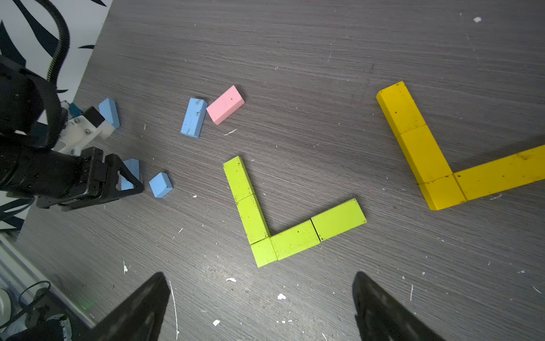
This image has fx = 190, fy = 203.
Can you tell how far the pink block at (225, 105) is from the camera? ~31.4 cm
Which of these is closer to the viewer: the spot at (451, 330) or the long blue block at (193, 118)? the spot at (451, 330)
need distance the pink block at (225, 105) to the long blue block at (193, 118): ~6.2 cm
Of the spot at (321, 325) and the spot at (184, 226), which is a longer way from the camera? the spot at (184, 226)
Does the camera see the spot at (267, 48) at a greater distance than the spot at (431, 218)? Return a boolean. true
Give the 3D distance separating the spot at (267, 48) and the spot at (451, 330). ~42.6 cm
